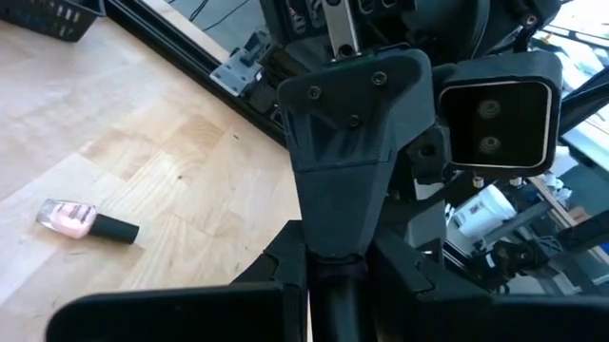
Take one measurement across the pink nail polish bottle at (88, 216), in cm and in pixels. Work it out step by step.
Actual size ≈ 2.2 cm
Edges: (85, 235), (91, 205)
Size in pixels = √((91 − 85)² + (235 − 205)²) = 31 px
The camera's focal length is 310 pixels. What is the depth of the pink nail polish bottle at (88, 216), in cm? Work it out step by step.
Distance from the camera = focal length × actual size / size in pixels = 310 × 2.2 / 31 = 22.0 cm
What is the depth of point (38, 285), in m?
0.19
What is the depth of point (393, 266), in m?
0.07
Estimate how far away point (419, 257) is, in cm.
7.4
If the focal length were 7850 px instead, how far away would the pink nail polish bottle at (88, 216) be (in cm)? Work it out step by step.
Distance from the camera = focal length × actual size / size in pixels = 7850 × 2.2 / 31 = 557.1 cm
